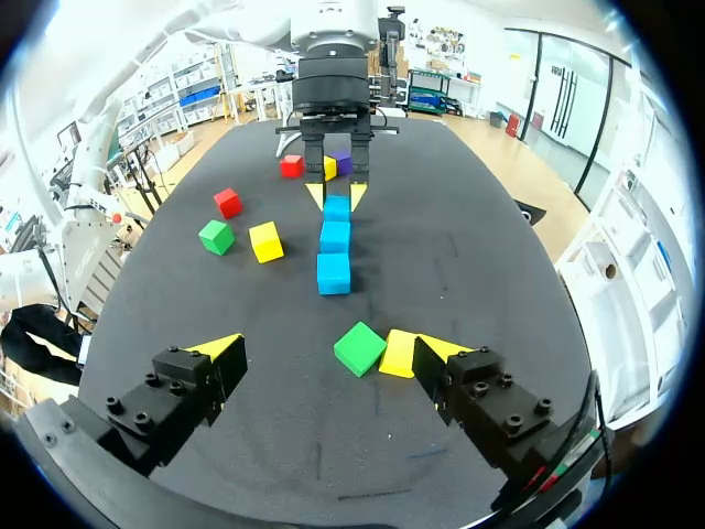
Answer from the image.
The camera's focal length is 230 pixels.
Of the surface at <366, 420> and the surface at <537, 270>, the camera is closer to the surface at <366, 420>.
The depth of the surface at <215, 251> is 0.266 metres.
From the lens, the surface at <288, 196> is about 0.339 metres away.
